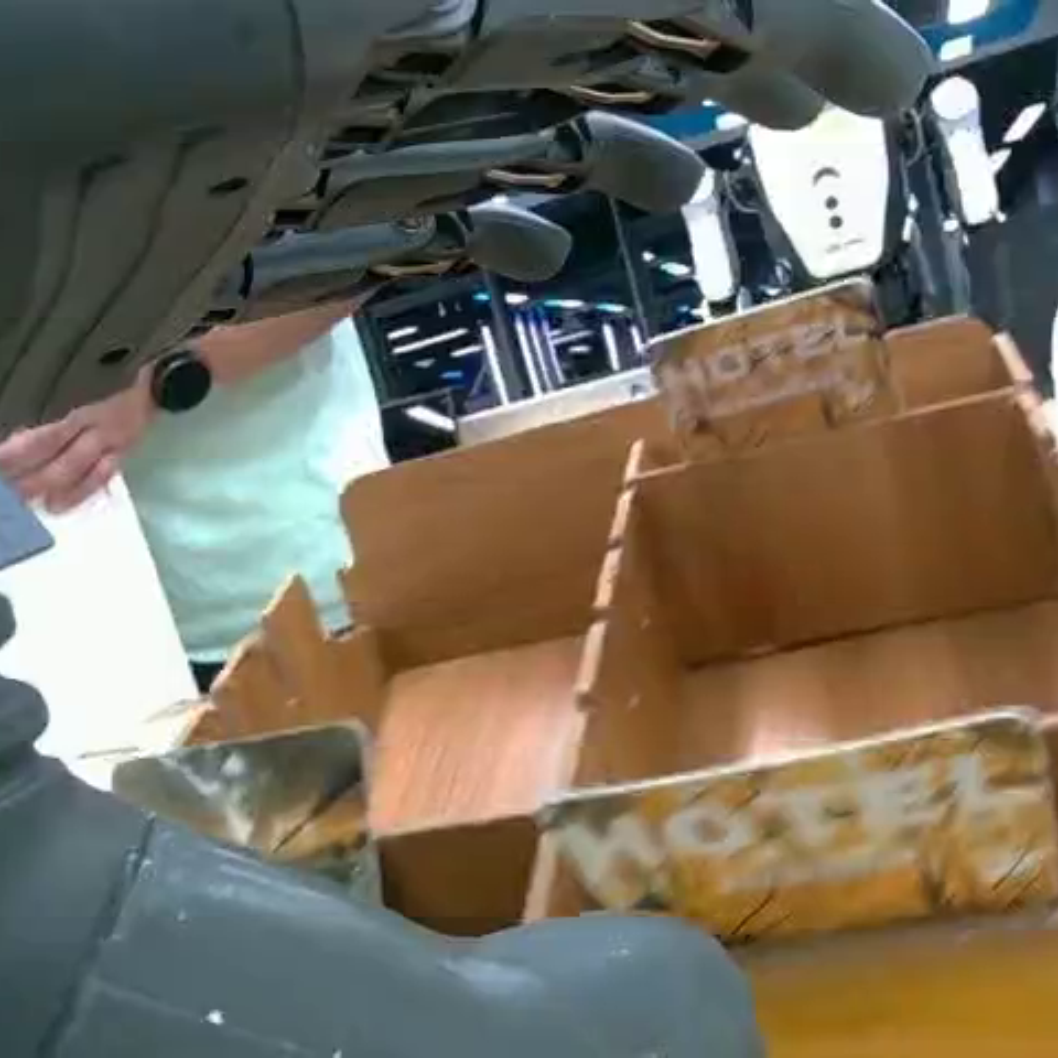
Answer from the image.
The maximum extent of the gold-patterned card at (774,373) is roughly 2.0 inches.
